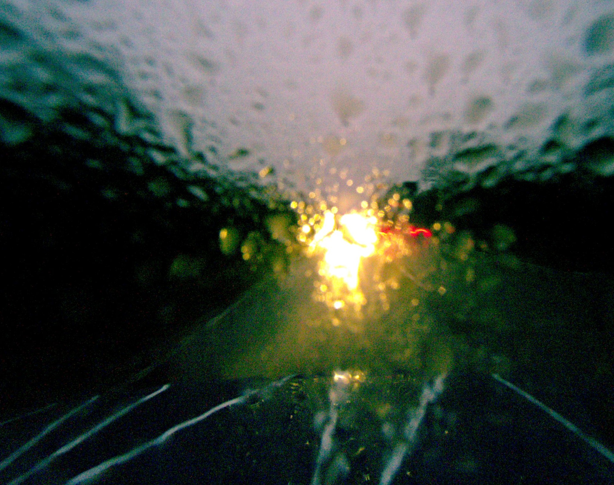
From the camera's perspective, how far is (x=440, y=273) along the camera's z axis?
8.55 m

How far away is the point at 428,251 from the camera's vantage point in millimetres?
14509

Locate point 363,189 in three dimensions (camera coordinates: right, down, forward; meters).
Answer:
(3.40, -3.21, 17.62)

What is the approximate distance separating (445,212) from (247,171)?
23.9 m

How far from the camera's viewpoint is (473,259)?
35.8ft

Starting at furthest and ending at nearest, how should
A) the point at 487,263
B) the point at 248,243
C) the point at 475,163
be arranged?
the point at 475,163 → the point at 248,243 → the point at 487,263

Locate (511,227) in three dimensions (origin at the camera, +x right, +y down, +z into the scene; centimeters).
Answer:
(1132, -81, 1520)

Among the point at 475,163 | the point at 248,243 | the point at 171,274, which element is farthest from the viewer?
the point at 475,163

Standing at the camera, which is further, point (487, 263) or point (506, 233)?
point (506, 233)

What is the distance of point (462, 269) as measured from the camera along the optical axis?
8.98 meters

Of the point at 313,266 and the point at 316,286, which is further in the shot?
the point at 313,266

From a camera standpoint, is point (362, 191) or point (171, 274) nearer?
point (171, 274)

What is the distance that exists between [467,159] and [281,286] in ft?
99.8

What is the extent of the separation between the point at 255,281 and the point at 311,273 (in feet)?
5.82

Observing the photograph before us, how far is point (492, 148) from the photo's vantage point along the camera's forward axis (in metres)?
29.4

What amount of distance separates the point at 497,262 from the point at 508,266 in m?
0.79

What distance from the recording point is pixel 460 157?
2620 centimetres

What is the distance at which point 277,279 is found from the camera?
29.9ft

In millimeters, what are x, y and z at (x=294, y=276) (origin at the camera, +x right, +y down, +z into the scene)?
(-347, 1039, 9397)

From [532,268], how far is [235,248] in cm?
1718

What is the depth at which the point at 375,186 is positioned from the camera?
57.3 feet

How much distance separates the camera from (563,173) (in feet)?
40.8

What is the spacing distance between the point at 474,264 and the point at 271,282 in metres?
6.87
